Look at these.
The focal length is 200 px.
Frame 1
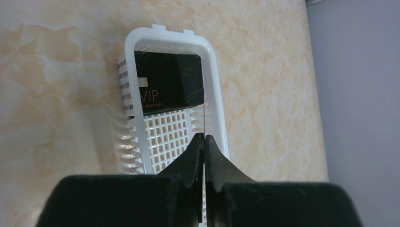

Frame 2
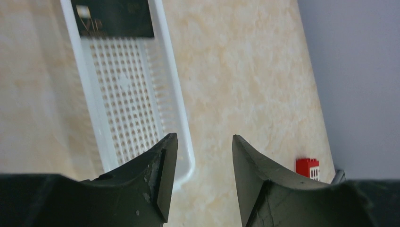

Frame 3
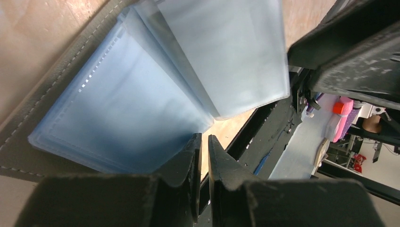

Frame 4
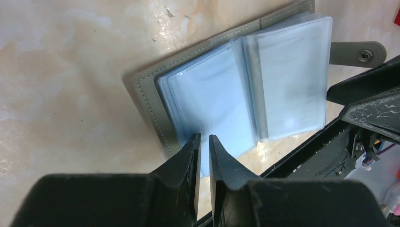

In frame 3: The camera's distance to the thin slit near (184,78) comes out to 4.8 inches.
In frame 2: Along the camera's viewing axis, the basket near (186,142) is 10.2 inches out.
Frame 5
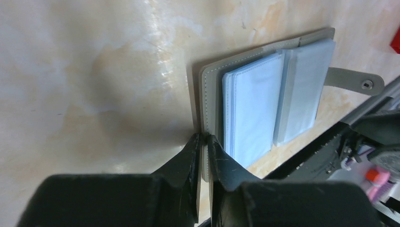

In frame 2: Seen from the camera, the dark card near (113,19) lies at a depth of 9.0 inches.
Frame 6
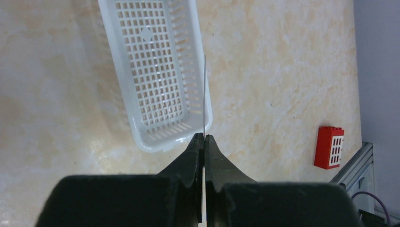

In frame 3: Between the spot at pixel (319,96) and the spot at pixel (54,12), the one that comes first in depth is the spot at pixel (54,12).
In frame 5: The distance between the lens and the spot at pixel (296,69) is 6.4 inches.
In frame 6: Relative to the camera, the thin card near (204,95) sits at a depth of 10.7 inches.
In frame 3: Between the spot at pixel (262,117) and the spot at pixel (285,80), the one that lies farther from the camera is the spot at pixel (262,117).
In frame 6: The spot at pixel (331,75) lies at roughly 20.0 inches from the camera.
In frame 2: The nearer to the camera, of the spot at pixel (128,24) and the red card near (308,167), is the spot at pixel (128,24).
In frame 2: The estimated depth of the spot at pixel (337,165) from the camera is 28.5 inches.
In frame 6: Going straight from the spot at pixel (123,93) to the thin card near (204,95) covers 4.0 inches.
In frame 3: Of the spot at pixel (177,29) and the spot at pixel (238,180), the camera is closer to the spot at pixel (238,180).
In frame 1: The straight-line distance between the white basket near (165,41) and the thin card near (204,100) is 3.1 inches.
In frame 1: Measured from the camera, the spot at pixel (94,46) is 7.0 inches away.
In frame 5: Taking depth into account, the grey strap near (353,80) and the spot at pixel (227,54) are 5.7 inches apart.
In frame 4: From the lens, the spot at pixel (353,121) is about 5.6 inches away.
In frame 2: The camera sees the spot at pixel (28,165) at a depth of 7.5 inches.
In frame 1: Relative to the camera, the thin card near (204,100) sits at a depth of 9.3 inches.
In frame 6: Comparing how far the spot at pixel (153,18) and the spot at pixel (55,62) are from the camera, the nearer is the spot at pixel (55,62).
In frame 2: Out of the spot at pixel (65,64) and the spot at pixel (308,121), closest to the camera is the spot at pixel (65,64).
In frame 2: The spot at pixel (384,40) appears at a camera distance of 20.5 inches.
